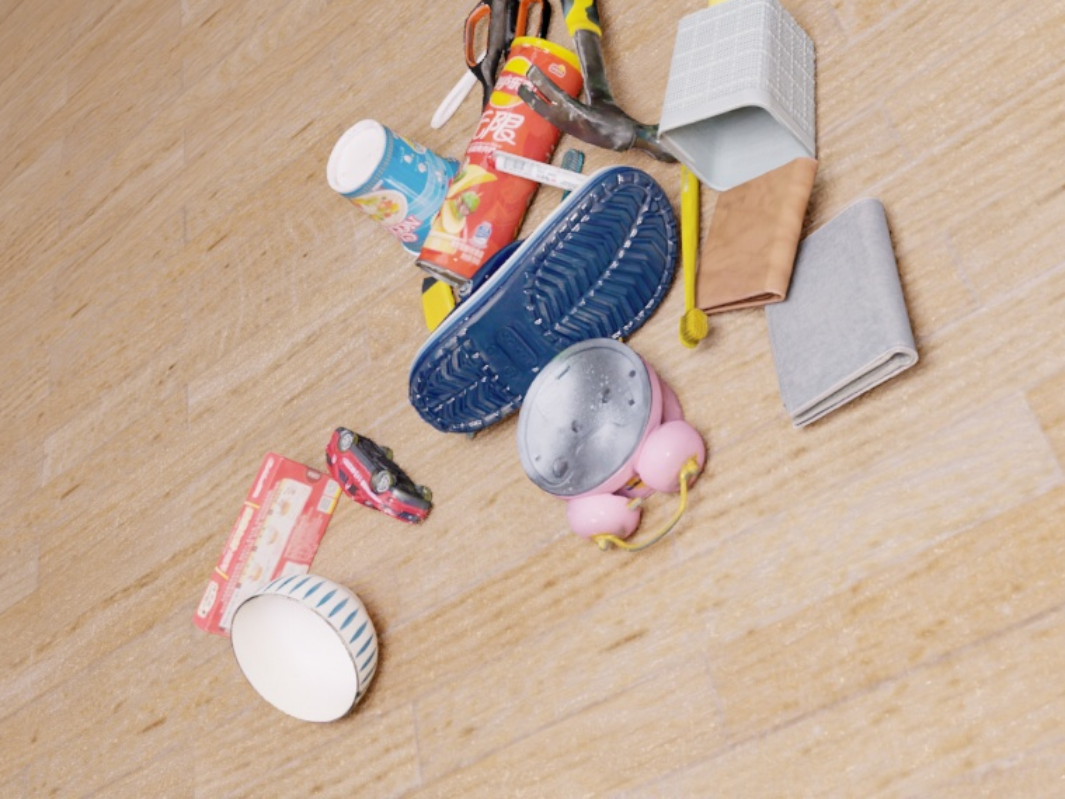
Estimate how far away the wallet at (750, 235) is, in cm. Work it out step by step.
Opposite edges: (816, 161), (700, 308)
Actual size ≈ 13.1 cm
Size in the image = sqrt((816 - 700)^2 + (308 - 161)^2) = 187 px
Focal length ≈ 1290 px
Depth = focal length * actual size / size in the image = 1290 * 13.1 / 187 = 90.4 cm
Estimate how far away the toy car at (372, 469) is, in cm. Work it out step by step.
Opposite edges: (326, 448), (431, 509)
Actual size ≈ 10.0 cm
Size in the image = sqrt((431 - 326)^2 + (509 - 448)^2) = 121 px
Depth = focal length * actual size / size in the image = 1290 * 10.0 / 121 = 106.6 cm
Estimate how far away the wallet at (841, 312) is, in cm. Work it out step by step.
Opposite edges: (878, 199), (798, 427)
Actual size ≈ 15.7 cm
Size in the image = sqrt((878 - 798)^2 + (427 - 199)^2) = 242 px
Depth = focal length * actual size / size in the image = 1290 * 15.7 / 242 = 83.7 cm
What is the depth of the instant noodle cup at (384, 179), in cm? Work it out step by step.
Opposite edges: (329, 155), (439, 210)
Actual size ≈ 10.9 cm
Size in the image = sqrt((439 - 329)^2 + (210 - 155)^2) = 123 px
Depth = focal length * actual size / size in the image = 1290 * 10.9 / 123 = 114.3 cm
